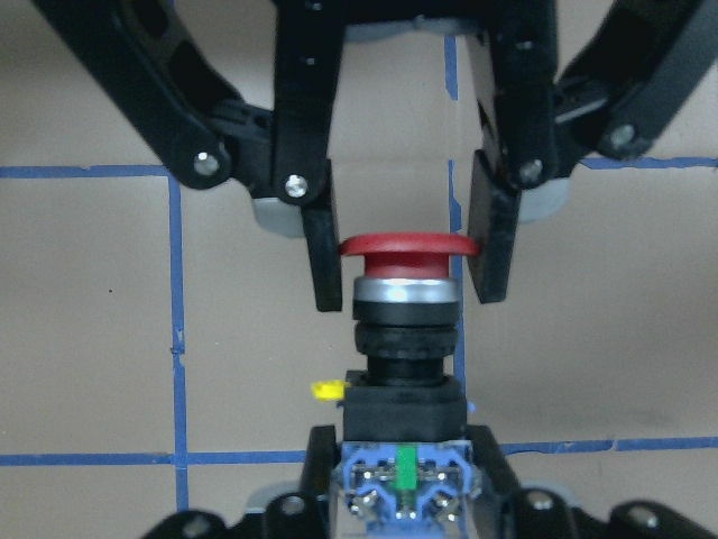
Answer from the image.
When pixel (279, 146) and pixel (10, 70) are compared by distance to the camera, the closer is pixel (279, 146).
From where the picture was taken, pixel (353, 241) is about 150 millimeters away.
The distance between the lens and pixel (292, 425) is 445 millimeters.
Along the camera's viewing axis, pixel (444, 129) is 445 millimeters out.
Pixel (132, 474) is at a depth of 443 millimeters.
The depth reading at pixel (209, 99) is 119 millimeters.
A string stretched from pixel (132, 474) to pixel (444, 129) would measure 396 millimeters.
